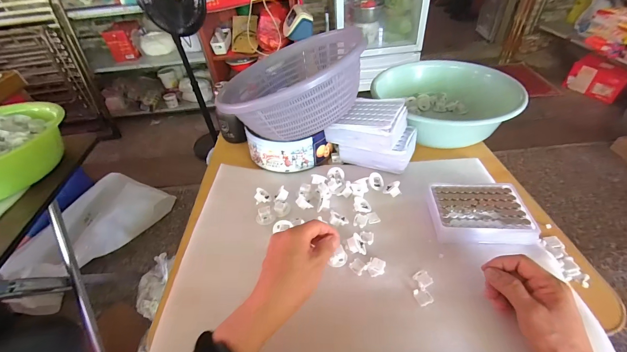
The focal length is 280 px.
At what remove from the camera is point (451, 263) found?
1.292 feet

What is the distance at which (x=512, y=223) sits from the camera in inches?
15.52

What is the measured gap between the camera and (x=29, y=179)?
642 millimetres

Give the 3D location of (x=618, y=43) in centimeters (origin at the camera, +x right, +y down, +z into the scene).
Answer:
(198.5, -86.6, 183.3)

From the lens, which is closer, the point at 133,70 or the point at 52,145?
the point at 52,145

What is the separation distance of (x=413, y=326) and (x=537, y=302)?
0.132 metres

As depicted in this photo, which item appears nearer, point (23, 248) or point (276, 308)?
point (276, 308)

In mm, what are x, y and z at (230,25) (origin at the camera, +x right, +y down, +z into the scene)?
(-640, -1168, 2180)

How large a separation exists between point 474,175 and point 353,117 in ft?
0.848

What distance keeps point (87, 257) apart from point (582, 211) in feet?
7.426

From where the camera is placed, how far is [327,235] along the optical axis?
1.122 feet

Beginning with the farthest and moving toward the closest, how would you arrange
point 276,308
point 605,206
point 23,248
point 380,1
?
point 380,1, point 605,206, point 23,248, point 276,308

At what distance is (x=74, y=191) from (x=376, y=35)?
2.090 meters

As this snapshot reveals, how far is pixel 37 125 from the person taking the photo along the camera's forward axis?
68.3 cm

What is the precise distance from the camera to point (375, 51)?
217.0 cm

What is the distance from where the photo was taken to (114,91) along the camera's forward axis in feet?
6.797

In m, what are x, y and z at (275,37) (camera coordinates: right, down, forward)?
(-0.249, -0.902, 1.829)

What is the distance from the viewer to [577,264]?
38.7cm

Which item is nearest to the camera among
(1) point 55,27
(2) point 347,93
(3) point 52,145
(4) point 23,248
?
(2) point 347,93

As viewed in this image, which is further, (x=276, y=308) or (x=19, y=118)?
(x=19, y=118)

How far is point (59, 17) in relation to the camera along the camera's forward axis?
1679 mm

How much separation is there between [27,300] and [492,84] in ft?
5.386

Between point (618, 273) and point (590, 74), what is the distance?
1.659 m
